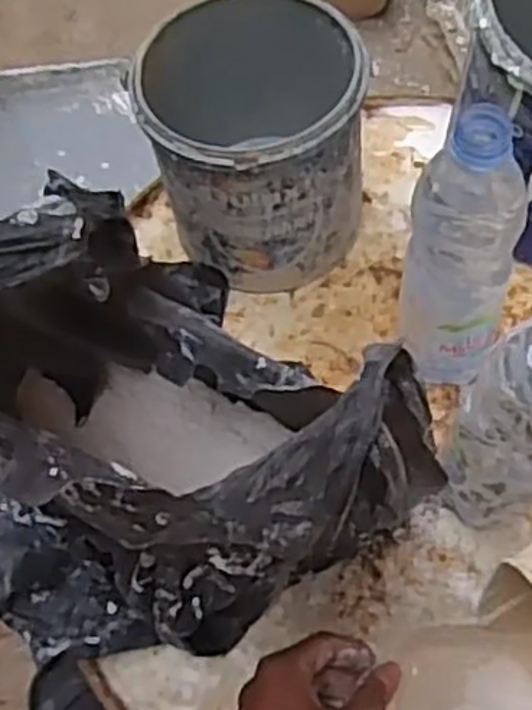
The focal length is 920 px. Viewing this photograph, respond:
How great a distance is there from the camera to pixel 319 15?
2.029 feet

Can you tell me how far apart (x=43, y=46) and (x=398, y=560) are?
1.959m

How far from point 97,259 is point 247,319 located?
0.277 m

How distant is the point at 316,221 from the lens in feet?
2.100

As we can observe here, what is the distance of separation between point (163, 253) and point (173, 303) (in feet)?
0.817

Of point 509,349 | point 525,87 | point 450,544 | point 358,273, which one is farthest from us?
point 358,273

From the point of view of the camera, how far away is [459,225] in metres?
0.494

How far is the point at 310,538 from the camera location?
1.263ft

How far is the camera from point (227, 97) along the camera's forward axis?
0.640m

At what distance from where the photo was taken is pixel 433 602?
588 millimetres

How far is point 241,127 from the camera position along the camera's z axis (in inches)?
25.63

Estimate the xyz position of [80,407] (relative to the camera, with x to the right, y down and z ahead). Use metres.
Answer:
(-0.125, 0.034, 0.630)

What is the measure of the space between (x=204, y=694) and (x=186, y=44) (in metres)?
0.422

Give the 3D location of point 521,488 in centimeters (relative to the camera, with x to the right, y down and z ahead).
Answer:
(14.5, 7.5, 52.1)

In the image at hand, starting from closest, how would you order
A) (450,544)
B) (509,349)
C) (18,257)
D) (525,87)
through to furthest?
1. (18,257)
2. (509,349)
3. (525,87)
4. (450,544)

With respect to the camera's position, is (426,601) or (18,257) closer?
(18,257)

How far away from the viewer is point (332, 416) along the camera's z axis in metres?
0.369

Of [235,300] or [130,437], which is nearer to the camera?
[130,437]

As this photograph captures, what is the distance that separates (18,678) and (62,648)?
101.4cm

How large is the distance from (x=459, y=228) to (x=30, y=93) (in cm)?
100.7

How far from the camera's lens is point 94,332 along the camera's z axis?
1.593 ft

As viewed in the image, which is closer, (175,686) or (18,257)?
(18,257)

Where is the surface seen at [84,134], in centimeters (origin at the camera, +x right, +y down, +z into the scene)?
(-26.3, -31.9, 131.5)
